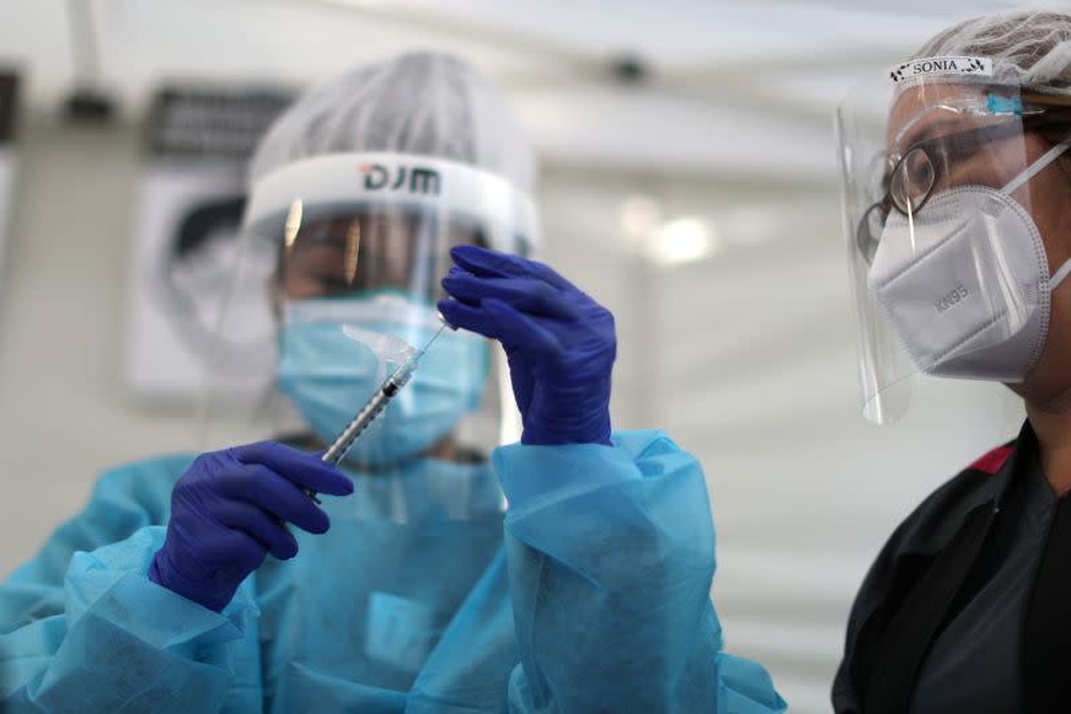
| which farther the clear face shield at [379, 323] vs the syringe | The clear face shield. |
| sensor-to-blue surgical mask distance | 113.6 cm. |
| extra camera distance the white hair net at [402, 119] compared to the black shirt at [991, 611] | 26.8 cm. |
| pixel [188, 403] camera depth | 167.9 cm. |
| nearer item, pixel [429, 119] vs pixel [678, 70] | Pixel [429, 119]. |
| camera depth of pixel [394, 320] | 113.6 cm. |
